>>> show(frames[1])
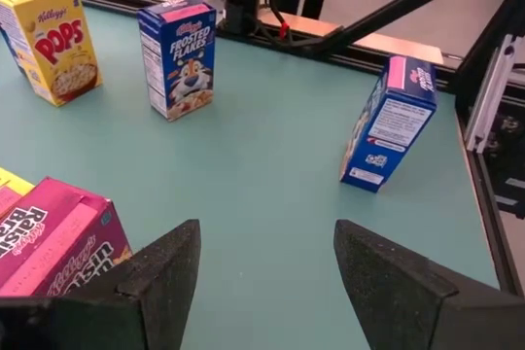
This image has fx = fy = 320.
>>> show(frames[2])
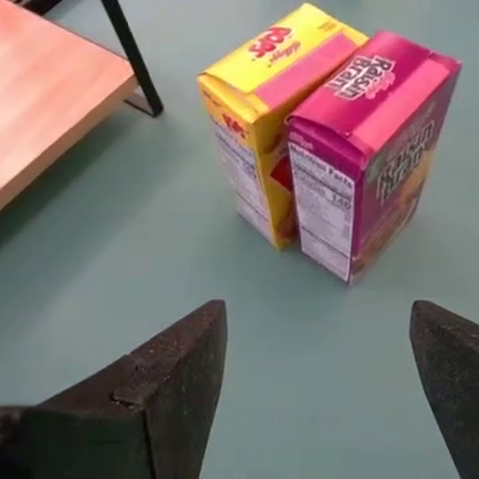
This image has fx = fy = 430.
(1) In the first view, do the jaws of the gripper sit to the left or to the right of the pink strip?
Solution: right
